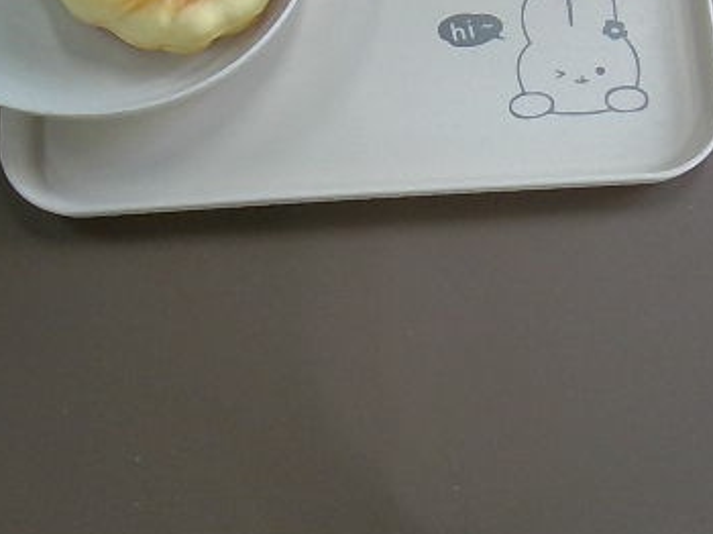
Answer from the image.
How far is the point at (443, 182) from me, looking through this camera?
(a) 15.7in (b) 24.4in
a
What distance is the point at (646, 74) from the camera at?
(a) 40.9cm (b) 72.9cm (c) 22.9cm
a
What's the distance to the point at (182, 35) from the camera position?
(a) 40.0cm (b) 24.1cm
a
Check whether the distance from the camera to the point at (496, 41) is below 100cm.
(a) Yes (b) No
a
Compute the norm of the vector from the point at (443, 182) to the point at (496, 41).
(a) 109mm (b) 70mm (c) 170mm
b
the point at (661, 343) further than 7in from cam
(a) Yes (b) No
a
